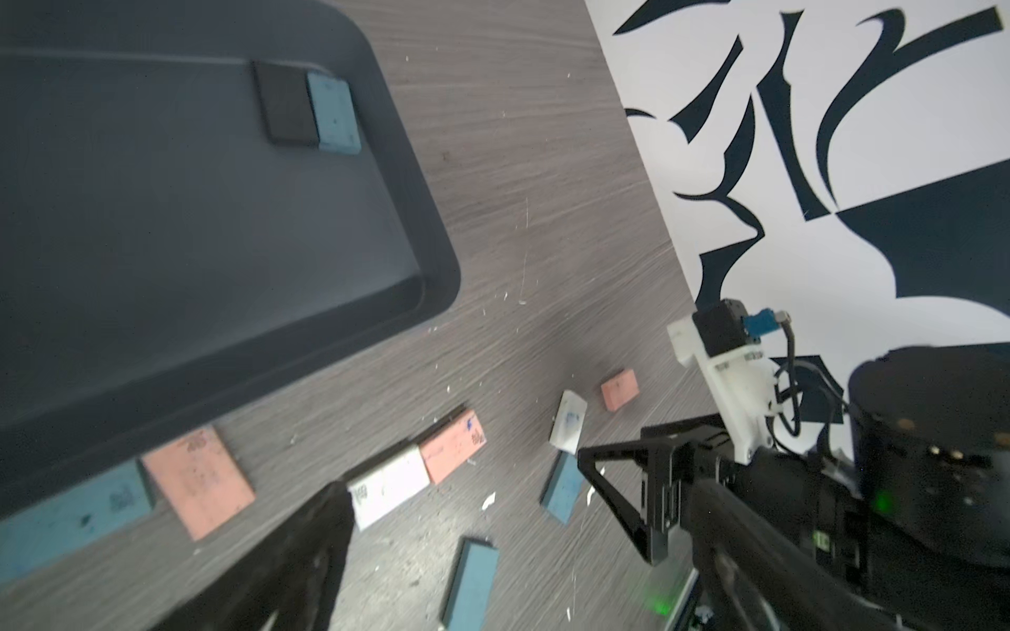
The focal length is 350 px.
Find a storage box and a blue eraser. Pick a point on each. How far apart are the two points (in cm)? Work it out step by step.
Storage box: pixel (163, 219), depth ≈ 17.6 cm
Blue eraser: pixel (334, 113), depth ≈ 22.9 cm
Difference in the image plane ≈ 9.6 cm
Depth difference = 22.9 - 17.6 = 5.3 cm
Total distance = √(difference in the image plane² + depth difference²) = √(9.6² + 5.3²) = 11.0 cm
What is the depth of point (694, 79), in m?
0.472
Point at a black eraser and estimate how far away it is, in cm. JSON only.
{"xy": [287, 104], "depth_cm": 21.1}
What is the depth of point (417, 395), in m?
0.241
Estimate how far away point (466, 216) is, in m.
0.294
